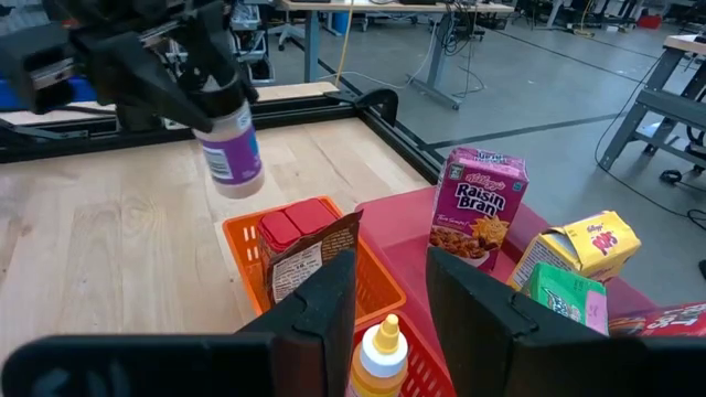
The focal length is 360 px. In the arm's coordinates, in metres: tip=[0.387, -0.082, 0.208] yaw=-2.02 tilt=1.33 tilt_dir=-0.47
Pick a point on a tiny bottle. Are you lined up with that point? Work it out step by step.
Tiny bottle: pixel (378, 367)
Spot straight below the gripper: below the image
Offset right in the image ≈ 0.010 m
Offset up in the image ≈ 0.033 m
Image right, in the arm's axes = (cos(yaw), sin(yaw)) = (cos(-2.02), sin(-2.02)) = (-0.434, -0.901)
Image up, in the arm's axes = (-sin(yaw), cos(yaw)) = (0.901, -0.434)
Move = offset right × image right + offset up × image up = 0.010 × (-0.434, -0.901) + 0.033 × (0.901, -0.434) = (0.025, -0.023) m
New position = tip + move = (0.387, -0.082) + (0.025, -0.023) = (0.412, -0.105) m
Length of the move = √(0.025² + (-0.023)²) = 0.034 m
Lined up (within 0.02 m)? 0.034 ≥ 0.02, so no
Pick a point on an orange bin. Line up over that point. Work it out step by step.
Orange bin: pixel (381, 297)
Spot straight below the gripper: below the image
Offset right in the image ≈ 0.022 m
Offset up in the image ≈ 0.126 m
Image right, in the arm's axes = (cos(yaw), sin(yaw)) = (cos(-2.02), sin(-2.02)) = (-0.434, -0.901)
Image up, in the arm's axes = (-sin(yaw), cos(yaw)) = (0.901, -0.434)
Move = offset right × image right + offset up × image up = 0.022 × (-0.434, -0.901) + 0.126 × (0.901, -0.434) = (0.104, -0.075) m
New position = tip + move = (0.387, -0.082) + (0.104, -0.075) = (0.491, -0.157) m
Length of the move = √(0.104² + (-0.075)²) = 0.128 m
Lined up already (within 0.02 m)? 0.128 ≥ 0.02, so no
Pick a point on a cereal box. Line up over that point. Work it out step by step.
Cereal box: pixel (481, 185)
Spot straight below the gripper: below the image
Offset right in the image ≈ 0.114 m
Offset up in the image ≈ 0.203 m
Image right, in the arm's axes = (cos(yaw), sin(yaw)) = (cos(-2.02), sin(-2.02)) = (-0.434, -0.901)
Image up, in the arm's axes = (-sin(yaw), cos(yaw)) = (0.901, -0.434)
Move = offset right × image right + offset up × image up = 0.114 × (-0.434, -0.901) + 0.203 × (0.901, -0.434) = (0.133, -0.191) m
New position = tip + move = (0.387, -0.082) + (0.133, -0.191) = (0.520, -0.273) m
Length of the move = √(0.133² + (-0.191)²) = 0.233 m
Lined up already (within 0.02 m)? 0.233 ≥ 0.02, so no
